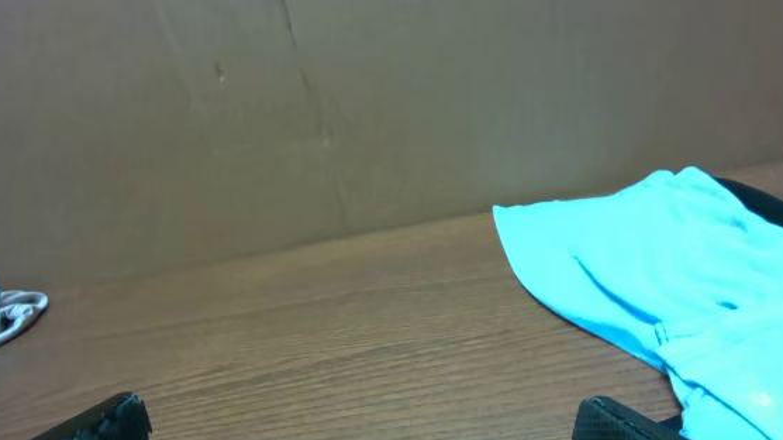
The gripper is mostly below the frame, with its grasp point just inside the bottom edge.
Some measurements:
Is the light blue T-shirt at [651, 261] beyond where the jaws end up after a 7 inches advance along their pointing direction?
yes

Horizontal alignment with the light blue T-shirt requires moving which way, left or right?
Pretty sure it's right.

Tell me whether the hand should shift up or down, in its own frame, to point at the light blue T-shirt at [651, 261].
It's down in the gripper's frame.

